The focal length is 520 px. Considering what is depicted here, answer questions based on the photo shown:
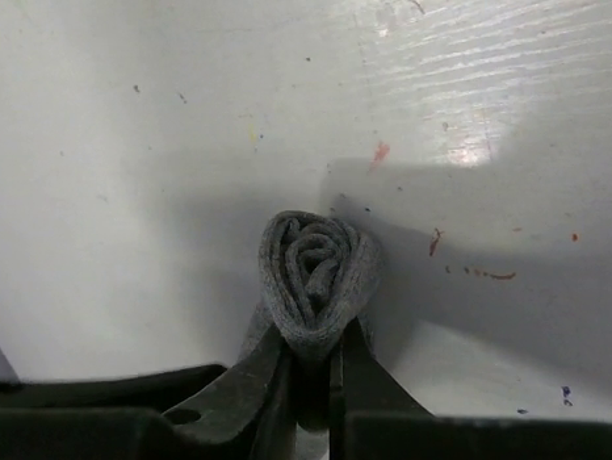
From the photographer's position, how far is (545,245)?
11.4 centimetres

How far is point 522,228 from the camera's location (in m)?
0.12

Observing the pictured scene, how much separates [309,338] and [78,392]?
0.12 metres

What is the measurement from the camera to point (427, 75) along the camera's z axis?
0.12 metres

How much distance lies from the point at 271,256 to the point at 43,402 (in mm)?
112

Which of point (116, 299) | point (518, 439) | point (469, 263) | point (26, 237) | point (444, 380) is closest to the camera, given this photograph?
point (518, 439)

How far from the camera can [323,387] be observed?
8.8cm

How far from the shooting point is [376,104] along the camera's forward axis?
0.420ft

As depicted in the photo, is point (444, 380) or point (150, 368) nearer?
point (444, 380)

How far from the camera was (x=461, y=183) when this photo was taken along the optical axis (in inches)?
4.79

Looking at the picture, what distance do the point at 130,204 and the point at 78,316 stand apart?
6.40 inches

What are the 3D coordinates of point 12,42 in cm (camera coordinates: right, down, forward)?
(-13.0, -8.3, 23.9)

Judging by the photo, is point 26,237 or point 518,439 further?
point 26,237

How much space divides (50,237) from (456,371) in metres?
0.27

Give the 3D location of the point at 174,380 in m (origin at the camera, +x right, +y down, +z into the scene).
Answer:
(-0.050, 0.057, 0.195)

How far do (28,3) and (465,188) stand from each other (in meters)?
0.19

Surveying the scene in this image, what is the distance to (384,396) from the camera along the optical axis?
82 mm

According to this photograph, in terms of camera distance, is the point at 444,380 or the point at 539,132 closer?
the point at 539,132

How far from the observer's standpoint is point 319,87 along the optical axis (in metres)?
0.14

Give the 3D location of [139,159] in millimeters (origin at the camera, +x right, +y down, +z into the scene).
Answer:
(-66, -28, 213)

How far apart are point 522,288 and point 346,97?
0.213 ft

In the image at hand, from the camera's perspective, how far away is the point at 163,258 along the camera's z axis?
23.9 cm

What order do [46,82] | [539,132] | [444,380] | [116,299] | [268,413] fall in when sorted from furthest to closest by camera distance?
1. [116,299]
2. [46,82]
3. [444,380]
4. [539,132]
5. [268,413]
